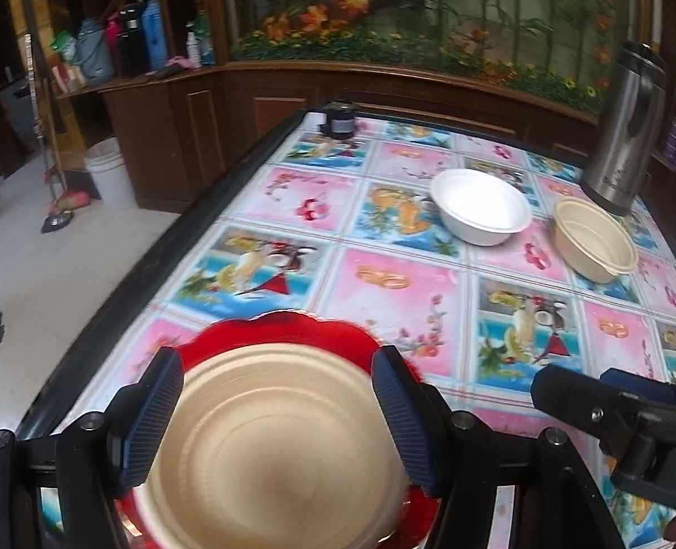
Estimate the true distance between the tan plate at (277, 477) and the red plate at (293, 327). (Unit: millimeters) 106
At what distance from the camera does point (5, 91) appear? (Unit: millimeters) 2378
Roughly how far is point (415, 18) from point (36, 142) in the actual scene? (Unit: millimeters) 3853
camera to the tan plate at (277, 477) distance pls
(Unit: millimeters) 189
